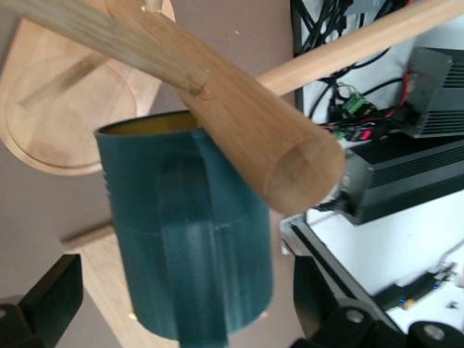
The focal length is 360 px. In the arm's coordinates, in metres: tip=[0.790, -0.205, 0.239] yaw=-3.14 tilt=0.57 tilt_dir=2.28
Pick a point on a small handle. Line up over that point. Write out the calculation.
Small handle: pixel (185, 213)
Going straight down, the gripper lands at: (187, 276)
Error right in the image ~ -0.004 m
Error up in the image ~ 0.050 m
Image right, in the arm's axes = (cos(yaw), sin(yaw)) = (cos(-3.14), sin(-3.14)) = (-1.000, -0.002)
Image up, in the arm's axes = (-sin(yaw), cos(yaw)) = (0.002, -1.000)
Move = error right * image right + error up * image up = -0.004 * (-1.000, -0.002) + 0.050 * (0.002, -1.000) = (0.004, -0.050) m
Goal = tip + move = (0.790, -0.205) + (0.004, -0.050) = (0.794, -0.255) m
Distance to move = sqrt(0.004**2 + (-0.050)**2) = 0.050 m
Lined up already (within 0.02 m)? 0.050 >= 0.02, so no
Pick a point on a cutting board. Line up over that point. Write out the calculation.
Cutting board: pixel (60, 90)
Going straight down, the gripper lands at: (187, 276)
Error right in the image ~ -0.039 m
Error up in the image ~ 0.054 m
Image right, in the arm's axes = (cos(yaw), sin(yaw)) = (cos(-3.14), sin(-3.14)) = (-1.000, -0.002)
Image up, in the arm's axes = (-sin(yaw), cos(yaw)) = (0.002, -1.000)
Move = error right * image right + error up * image up = -0.039 * (-1.000, -0.002) + 0.054 * (0.002, -1.000) = (0.039, -0.054) m
Goal = tip + move = (0.790, -0.205) + (0.039, -0.054) = (0.829, -0.259) m
Distance to move = sqrt(0.039**2 + (-0.054)**2) = 0.067 m
Lined up already (within 0.02 m)? 0.067 >= 0.02, so no
